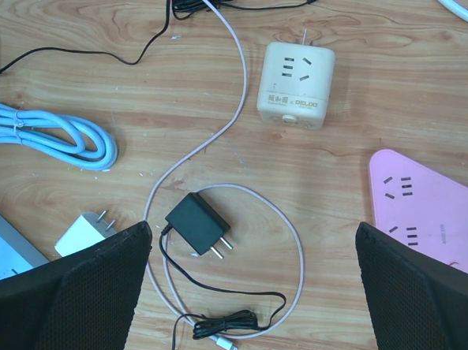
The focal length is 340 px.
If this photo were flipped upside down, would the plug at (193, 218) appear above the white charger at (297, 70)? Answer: yes
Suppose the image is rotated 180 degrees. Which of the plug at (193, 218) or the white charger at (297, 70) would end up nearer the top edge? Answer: the plug
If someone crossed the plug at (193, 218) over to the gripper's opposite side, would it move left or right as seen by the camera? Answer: right
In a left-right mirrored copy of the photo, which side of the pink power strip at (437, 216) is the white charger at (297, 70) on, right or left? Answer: right
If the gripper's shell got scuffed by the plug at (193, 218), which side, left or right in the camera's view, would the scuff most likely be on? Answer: left
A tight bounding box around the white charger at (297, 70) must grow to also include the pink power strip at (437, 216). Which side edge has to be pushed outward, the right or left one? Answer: right
